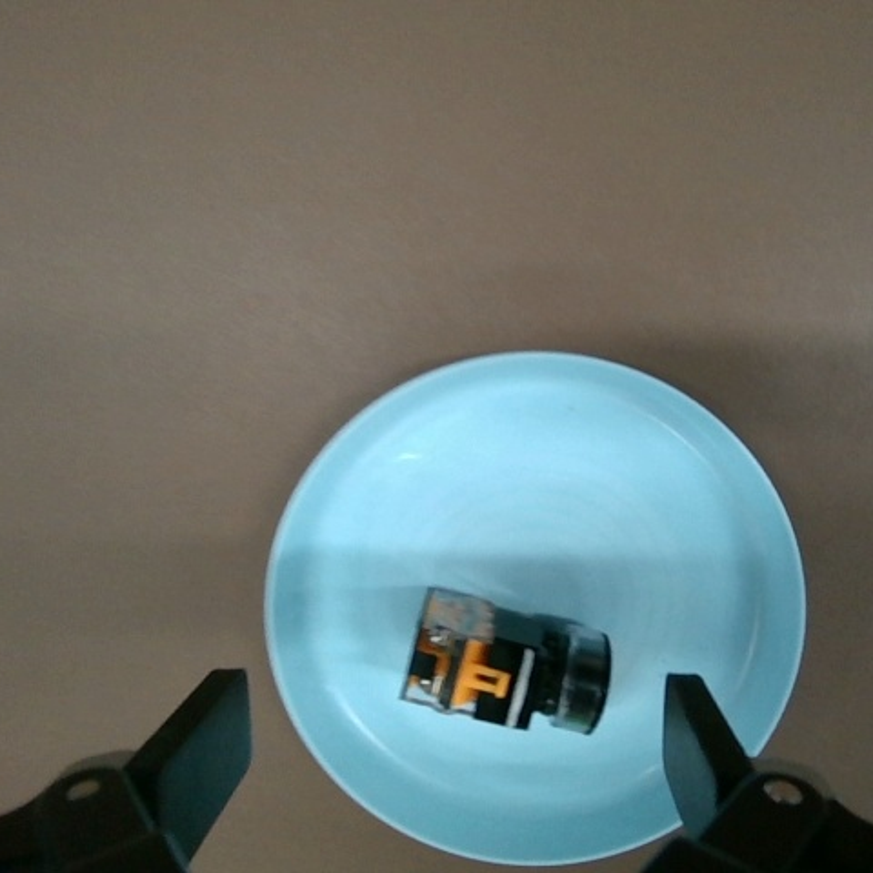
The TCP reaches the blue plate near (x=531, y=473) after a tool-frame translation of 0.8 in to the right, 1.7 in up and 3.6 in forward.
